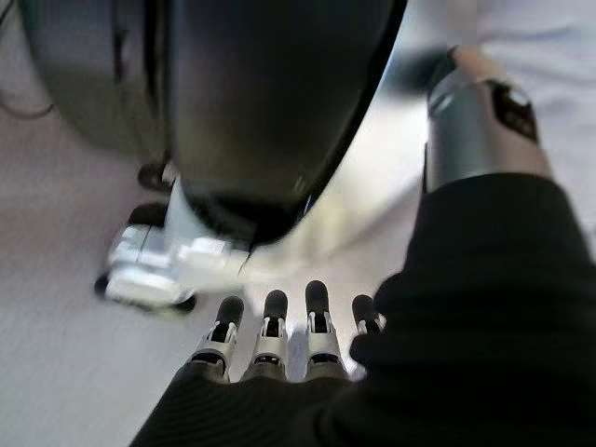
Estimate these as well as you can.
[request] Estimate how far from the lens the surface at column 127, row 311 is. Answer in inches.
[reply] 21.1
